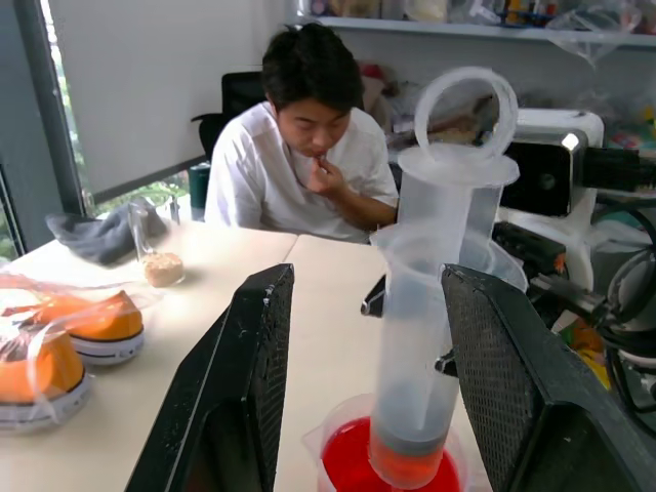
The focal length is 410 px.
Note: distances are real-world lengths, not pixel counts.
line length point <145, 305> to point <270, 450> ... 396 mm
distance camera to the grey cloth at <104, 234> ... 611 mm
point <36, 238> vs point <491, 23> farther ... Point <491, 23>
measured depth of the person at <309, 144> ... 827 mm
nearest pick (point <145, 305>, point <75, 391>) ... Point <75, 391>
estimated depth of point <150, 295> ... 427 mm
larger camera distance point <270, 450> or point <647, 334> ... Point <647, 334>
